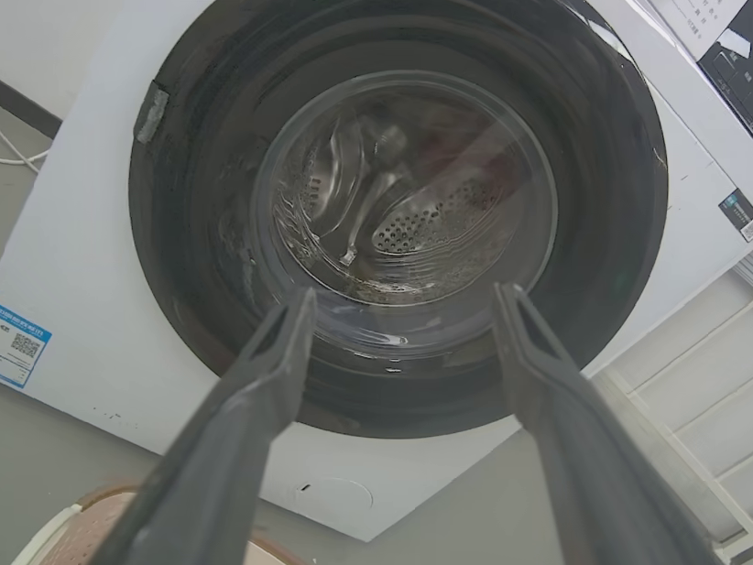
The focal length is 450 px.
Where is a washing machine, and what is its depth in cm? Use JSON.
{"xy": [392, 130], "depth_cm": 44.0}
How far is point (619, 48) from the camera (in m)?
0.352
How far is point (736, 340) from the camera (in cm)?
166.2
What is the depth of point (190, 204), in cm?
40.7
